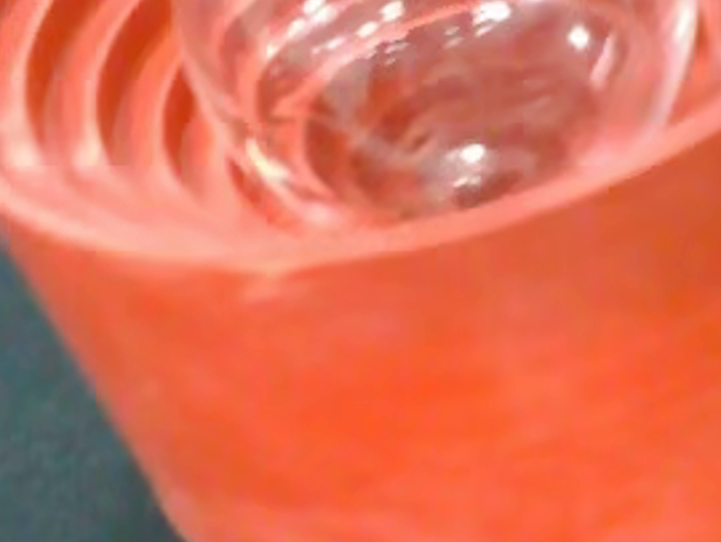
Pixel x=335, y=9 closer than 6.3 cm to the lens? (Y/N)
N
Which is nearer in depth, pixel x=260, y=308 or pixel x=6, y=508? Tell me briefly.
That's pixel x=260, y=308.
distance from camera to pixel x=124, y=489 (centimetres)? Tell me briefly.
17.9 cm from the camera.
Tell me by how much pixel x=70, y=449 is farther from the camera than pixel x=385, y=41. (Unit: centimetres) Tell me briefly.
Estimated 3.6 cm.
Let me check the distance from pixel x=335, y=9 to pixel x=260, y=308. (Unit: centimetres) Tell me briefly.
Roughly 3.8 cm in a straight line.
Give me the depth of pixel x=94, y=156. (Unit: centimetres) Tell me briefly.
I'd say 15.5 cm.
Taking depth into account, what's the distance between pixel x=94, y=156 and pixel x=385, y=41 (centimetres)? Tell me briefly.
I get 2.9 cm.
